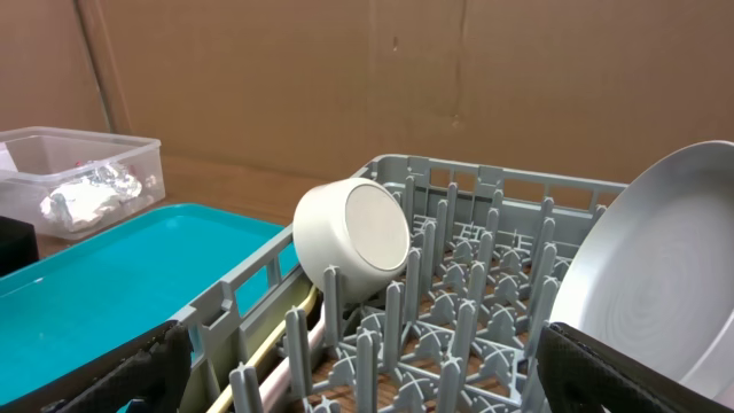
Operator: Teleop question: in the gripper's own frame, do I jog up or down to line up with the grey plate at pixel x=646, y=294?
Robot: Down.
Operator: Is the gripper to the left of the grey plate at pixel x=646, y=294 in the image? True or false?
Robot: True.
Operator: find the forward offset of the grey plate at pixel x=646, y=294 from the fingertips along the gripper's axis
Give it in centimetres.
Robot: Roughly 11.9 centimetres.
